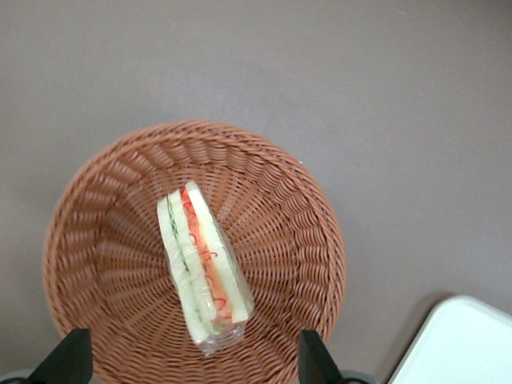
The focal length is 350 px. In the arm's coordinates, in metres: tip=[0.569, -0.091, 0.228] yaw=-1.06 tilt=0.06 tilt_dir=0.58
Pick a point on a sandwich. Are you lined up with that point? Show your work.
Sandwich: pixel (204, 267)
Where the gripper would land: (208, 272)
Error right in the picture: about -0.003 m
Error up in the picture: about 0.003 m
Picture right, in the arm's axes = (cos(yaw), sin(yaw)) = (cos(-1.06), sin(-1.06)) = (0.489, -0.872)
Picture up, in the arm's axes = (-sin(yaw), cos(yaw)) = (0.872, 0.489)
Move = error right * picture right + error up * picture up = -0.003 * (0.489, -0.872) + 0.003 * (0.872, 0.489) = (0.001, 0.004) m
Goal = tip + move = (0.569, -0.091) + (0.001, 0.004) = (0.570, -0.087) m
Distance to move = sqrt(0.001^2 + 0.004^2) = 0.004 m
Lined up (within 0.02 m)? 0.004 < 0.02, so yes
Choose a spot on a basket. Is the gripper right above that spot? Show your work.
Basket: pixel (95, 236)
Where the gripper would land: (208, 272)
Error right in the picture: about -0.123 m
Error up in the picture: about 0.017 m
Picture right, in the arm's axes = (cos(yaw), sin(yaw)) = (cos(-1.06), sin(-1.06)) = (0.489, -0.872)
Picture up, in the arm's axes = (-sin(yaw), cos(yaw)) = (0.872, 0.489)
Move = error right * picture right + error up * picture up = -0.123 * (0.489, -0.872) + 0.017 * (0.872, 0.489) = (-0.045, 0.116) m
Goal = tip + move = (0.569, -0.091) + (-0.045, 0.116) = (0.524, 0.025) m
Distance to move = sqrt((-0.045)^2 + 0.116^2) = 0.124 m
Lined up (within 0.02 m)? 0.124 >= 0.02, so no
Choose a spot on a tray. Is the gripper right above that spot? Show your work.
Tray: pixel (467, 364)
Where the gripper would land: (208, 272)
Error right in the picture: about 0.293 m
Error up in the picture: about -0.139 m
Picture right, in the arm's axes = (cos(yaw), sin(yaw)) = (cos(-1.06), sin(-1.06)) = (0.489, -0.872)
Picture up, in the arm's axes = (-sin(yaw), cos(yaw)) = (0.872, 0.489)
Move = error right * picture right + error up * picture up = 0.293 * (0.489, -0.872) + (-0.139) * (0.872, 0.489) = (0.022, -0.323) m
Goal = tip + move = (0.569, -0.091) + (0.022, -0.323) = (0.591, -0.414) m
Distance to move = sqrt(0.022^2 + (-0.323)^2) = 0.324 m
Lined up (within 0.02 m)? 0.324 >= 0.02, so no
